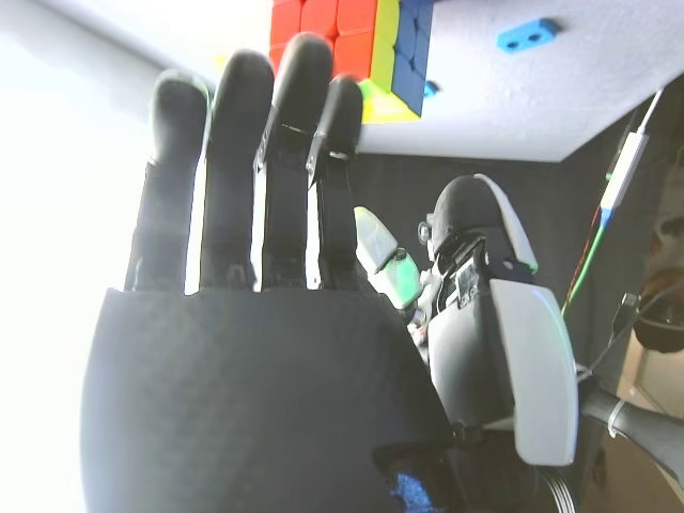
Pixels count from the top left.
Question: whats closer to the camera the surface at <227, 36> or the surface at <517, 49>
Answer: surface at <517, 49>

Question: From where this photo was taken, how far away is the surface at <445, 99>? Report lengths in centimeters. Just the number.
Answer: 48.4

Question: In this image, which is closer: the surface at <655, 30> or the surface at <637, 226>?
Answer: surface at <655, 30>

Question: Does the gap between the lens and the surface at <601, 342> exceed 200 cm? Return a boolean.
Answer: false

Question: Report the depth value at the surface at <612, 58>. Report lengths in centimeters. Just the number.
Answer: 31.1

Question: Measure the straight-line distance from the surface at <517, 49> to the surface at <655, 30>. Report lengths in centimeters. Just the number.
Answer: 10.7

